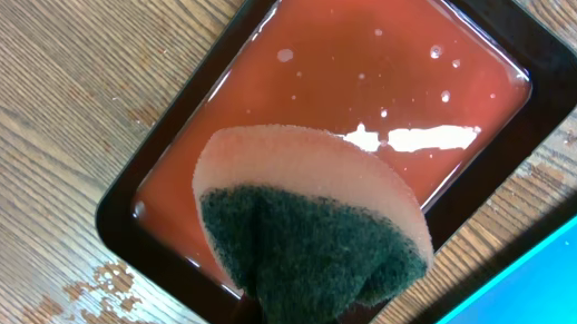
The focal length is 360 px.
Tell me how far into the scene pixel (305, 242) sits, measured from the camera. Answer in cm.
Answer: 6.9
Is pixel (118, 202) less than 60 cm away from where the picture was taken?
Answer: yes
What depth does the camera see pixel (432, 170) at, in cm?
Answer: 25.5
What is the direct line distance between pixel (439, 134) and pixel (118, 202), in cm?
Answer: 22.6
